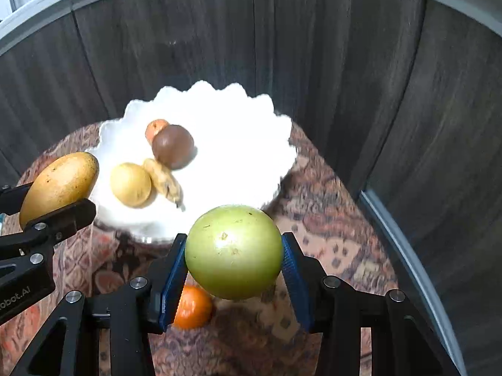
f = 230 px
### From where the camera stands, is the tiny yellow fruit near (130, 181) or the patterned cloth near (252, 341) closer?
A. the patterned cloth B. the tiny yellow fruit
A

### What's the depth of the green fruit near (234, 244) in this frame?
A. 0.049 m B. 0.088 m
B

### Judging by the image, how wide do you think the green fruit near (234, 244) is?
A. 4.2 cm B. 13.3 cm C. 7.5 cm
A

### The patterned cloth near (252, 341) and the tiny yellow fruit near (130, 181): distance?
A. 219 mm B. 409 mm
A

